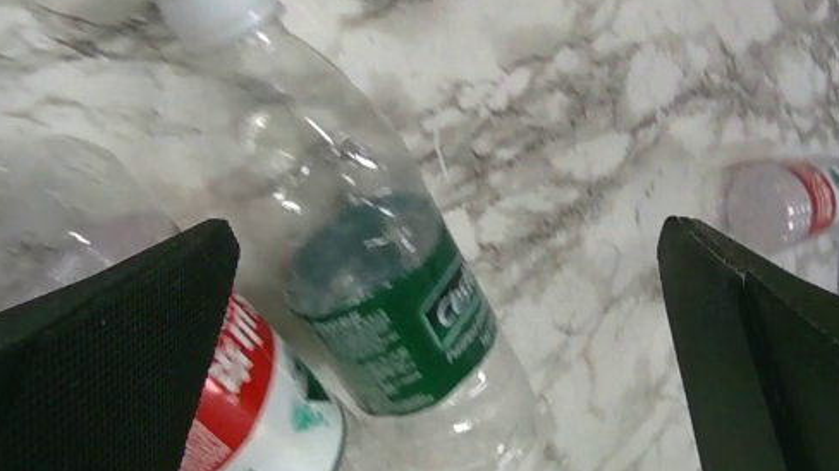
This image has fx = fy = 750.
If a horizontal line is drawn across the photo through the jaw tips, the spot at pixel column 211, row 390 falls below it.
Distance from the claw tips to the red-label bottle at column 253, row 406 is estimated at 10 centimeters.
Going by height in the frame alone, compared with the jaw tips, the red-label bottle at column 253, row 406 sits lower.
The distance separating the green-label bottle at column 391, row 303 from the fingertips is 11 centimeters.
